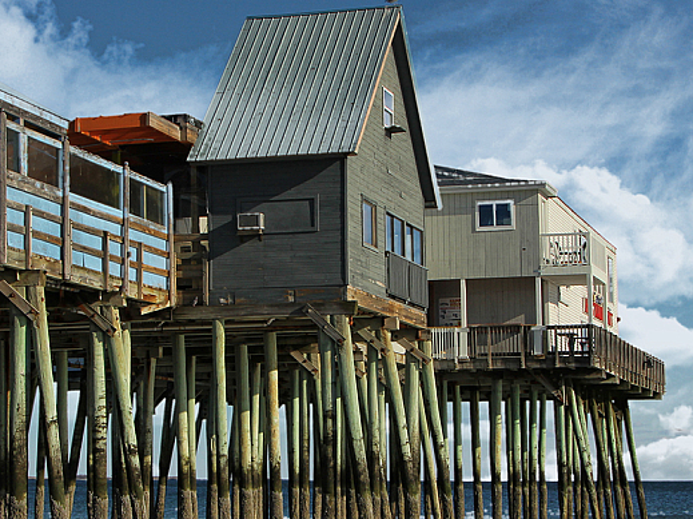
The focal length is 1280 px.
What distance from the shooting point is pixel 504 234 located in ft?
118

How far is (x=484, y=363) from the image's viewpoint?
1321 inches

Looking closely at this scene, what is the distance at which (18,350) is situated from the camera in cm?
1742

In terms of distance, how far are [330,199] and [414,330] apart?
11.9 ft

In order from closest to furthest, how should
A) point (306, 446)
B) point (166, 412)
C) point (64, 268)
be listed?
point (64, 268) < point (306, 446) < point (166, 412)

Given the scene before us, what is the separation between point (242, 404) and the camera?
24.5 m

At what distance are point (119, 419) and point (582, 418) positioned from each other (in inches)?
836

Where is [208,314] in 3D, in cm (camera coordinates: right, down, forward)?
(-235, 94, 2183)

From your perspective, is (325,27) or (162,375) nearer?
(325,27)

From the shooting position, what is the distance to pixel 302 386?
1212 inches

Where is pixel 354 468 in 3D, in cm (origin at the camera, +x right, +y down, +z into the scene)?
(14, 357, 2168)

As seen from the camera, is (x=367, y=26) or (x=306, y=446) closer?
(x=367, y=26)

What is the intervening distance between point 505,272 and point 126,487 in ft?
57.9

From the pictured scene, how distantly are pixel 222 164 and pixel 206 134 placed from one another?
0.78 m

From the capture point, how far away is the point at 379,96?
25048 millimetres

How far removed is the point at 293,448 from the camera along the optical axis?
99.9 feet

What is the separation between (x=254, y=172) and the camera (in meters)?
23.1

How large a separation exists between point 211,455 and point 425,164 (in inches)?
335

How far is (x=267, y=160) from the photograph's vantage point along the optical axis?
905 inches

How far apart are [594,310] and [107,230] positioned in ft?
80.8

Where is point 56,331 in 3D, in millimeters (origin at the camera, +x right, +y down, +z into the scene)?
(-5332, 1323, 23367)

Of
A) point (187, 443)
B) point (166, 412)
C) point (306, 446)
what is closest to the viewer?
point (187, 443)
